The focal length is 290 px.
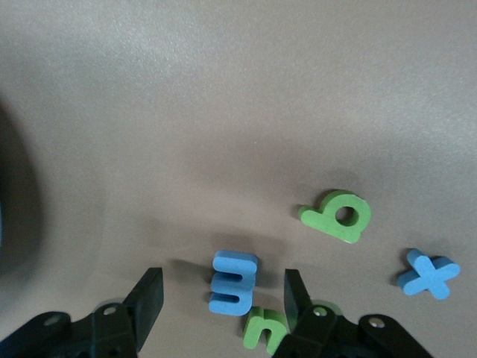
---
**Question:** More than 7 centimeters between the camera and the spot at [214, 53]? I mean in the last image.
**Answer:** yes

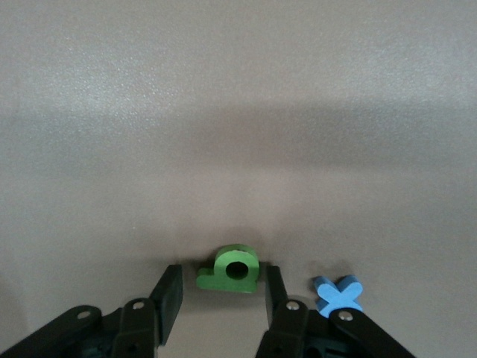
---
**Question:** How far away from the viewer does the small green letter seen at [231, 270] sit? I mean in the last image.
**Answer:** It's 15.7 centimeters away.

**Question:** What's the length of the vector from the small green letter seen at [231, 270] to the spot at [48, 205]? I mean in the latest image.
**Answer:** approx 10.3 centimeters

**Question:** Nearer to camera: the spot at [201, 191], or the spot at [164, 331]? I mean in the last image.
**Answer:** It looks like the spot at [164, 331] is nearer.

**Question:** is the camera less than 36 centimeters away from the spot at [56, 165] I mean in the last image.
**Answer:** yes

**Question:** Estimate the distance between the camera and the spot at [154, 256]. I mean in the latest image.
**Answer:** The depth is 15.7 centimeters.

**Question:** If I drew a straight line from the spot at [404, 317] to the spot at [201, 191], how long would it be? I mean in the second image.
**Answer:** Roughly 13.7 centimeters in a straight line.

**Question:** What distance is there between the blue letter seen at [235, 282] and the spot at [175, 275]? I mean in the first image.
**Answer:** Approximately 3.6 centimeters.

